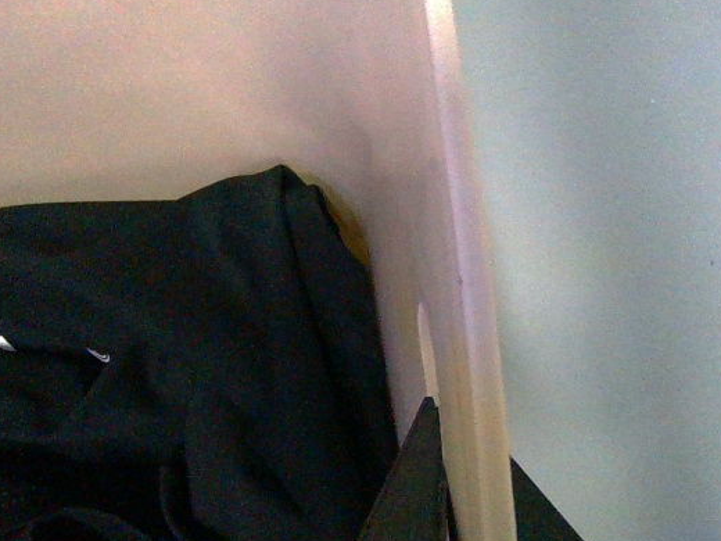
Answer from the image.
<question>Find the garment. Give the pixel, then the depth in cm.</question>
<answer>column 150, row 407, 20.7 centimeters</answer>
